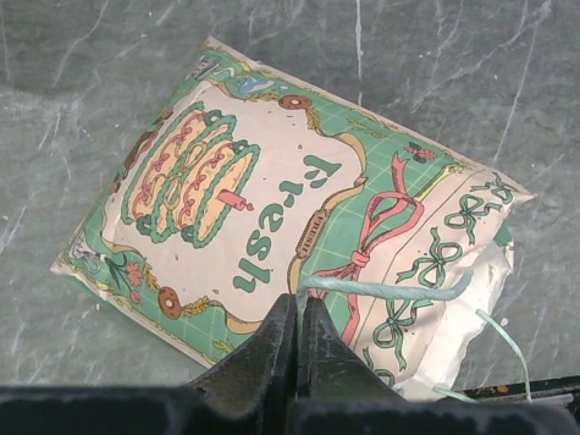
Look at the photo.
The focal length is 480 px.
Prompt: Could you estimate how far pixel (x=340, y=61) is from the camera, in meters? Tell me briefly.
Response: Measured from the camera, pixel (x=340, y=61) is 0.483 m away.

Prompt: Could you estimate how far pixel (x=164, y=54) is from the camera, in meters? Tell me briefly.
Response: Measured from the camera, pixel (x=164, y=54) is 0.447 m away.

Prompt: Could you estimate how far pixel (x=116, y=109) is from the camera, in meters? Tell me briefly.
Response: Measured from the camera, pixel (x=116, y=109) is 0.436 m away.

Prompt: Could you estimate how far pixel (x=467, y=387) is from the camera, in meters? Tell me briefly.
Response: Measured from the camera, pixel (x=467, y=387) is 0.503 m away.

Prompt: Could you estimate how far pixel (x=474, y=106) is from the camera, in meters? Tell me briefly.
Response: Measured from the camera, pixel (x=474, y=106) is 0.515 m away.

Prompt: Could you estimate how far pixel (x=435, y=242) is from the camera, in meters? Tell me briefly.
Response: Measured from the camera, pixel (x=435, y=242) is 0.208 m away.

